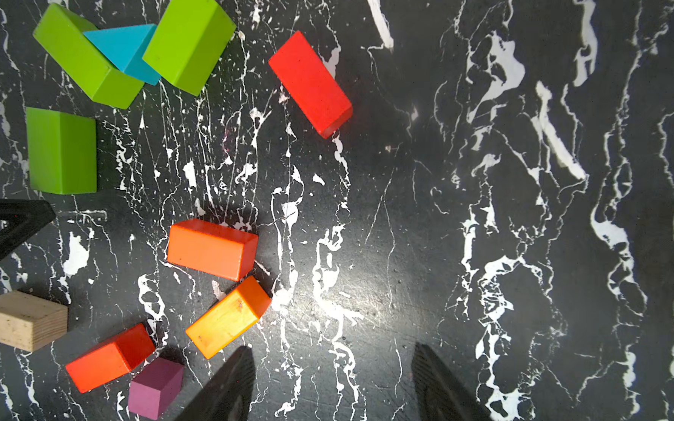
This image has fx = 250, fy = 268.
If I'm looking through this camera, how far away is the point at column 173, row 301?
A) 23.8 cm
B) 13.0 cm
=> A
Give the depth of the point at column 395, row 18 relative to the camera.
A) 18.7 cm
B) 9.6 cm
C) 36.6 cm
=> A
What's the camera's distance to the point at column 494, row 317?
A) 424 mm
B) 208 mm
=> B
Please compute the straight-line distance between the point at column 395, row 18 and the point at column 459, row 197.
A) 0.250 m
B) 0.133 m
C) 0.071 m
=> B
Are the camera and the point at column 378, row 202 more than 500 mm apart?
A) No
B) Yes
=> A
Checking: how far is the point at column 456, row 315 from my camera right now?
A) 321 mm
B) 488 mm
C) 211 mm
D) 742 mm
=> C
